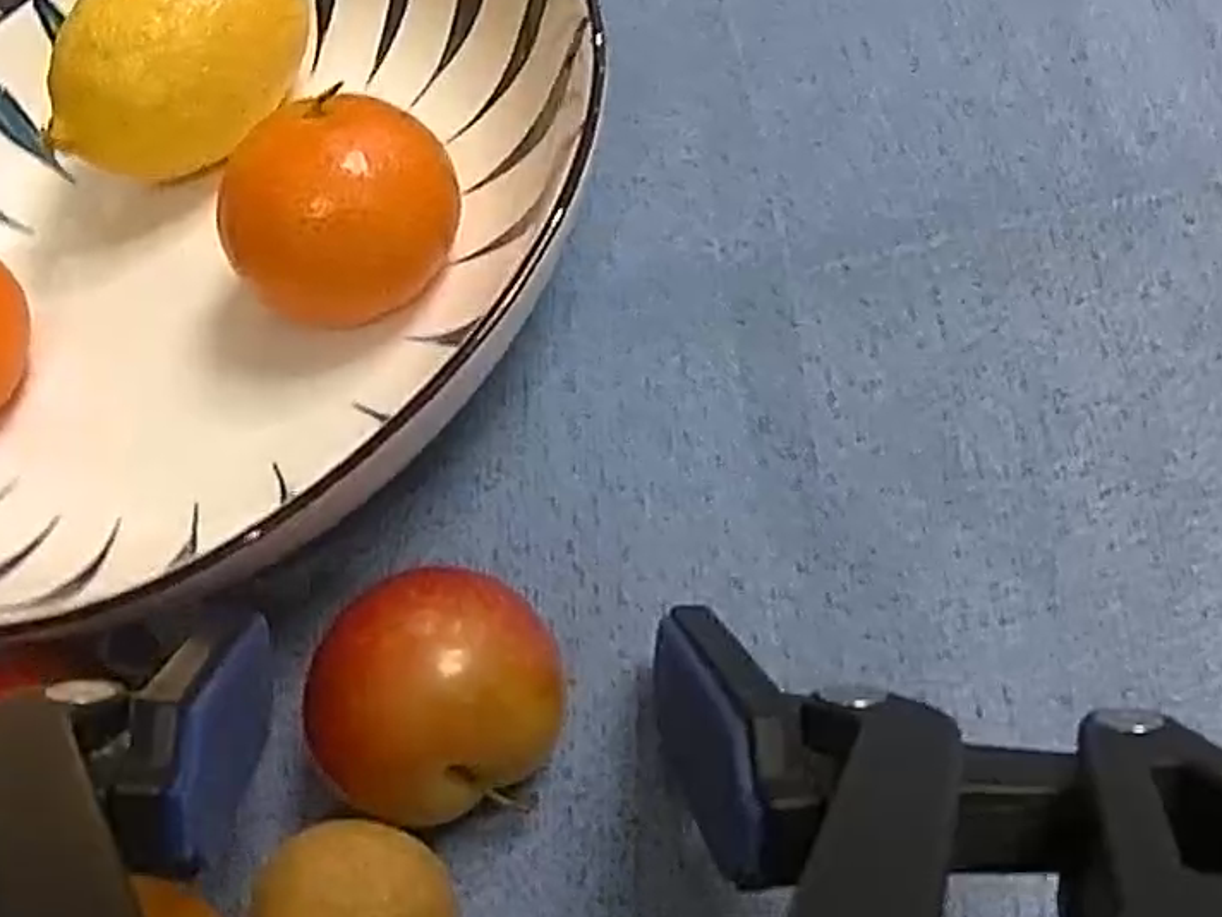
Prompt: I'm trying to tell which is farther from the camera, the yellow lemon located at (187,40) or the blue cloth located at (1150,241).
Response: The yellow lemon.

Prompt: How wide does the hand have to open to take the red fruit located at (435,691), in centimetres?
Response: 3.0 centimetres.

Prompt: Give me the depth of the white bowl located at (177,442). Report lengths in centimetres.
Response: 22.0 centimetres.

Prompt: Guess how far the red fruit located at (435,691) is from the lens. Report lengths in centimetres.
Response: 13.2 centimetres.

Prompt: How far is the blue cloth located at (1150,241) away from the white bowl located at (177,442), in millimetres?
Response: 165 millimetres.

